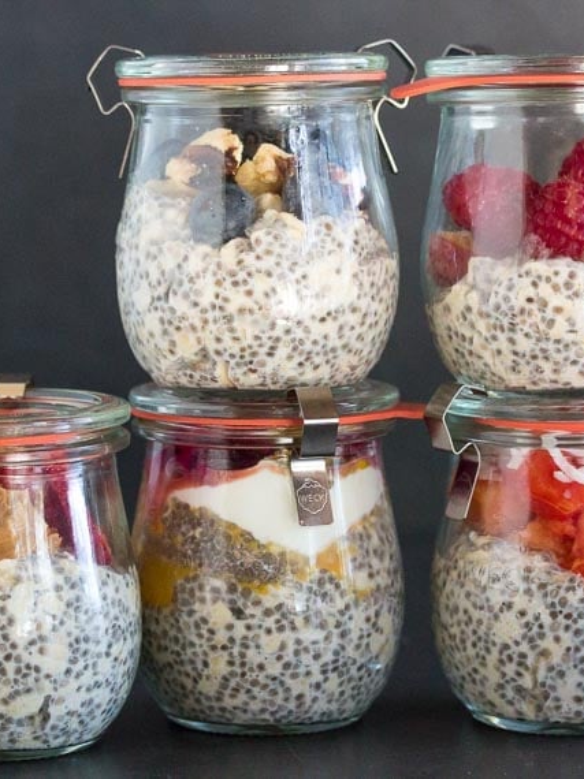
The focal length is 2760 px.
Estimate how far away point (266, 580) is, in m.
0.68
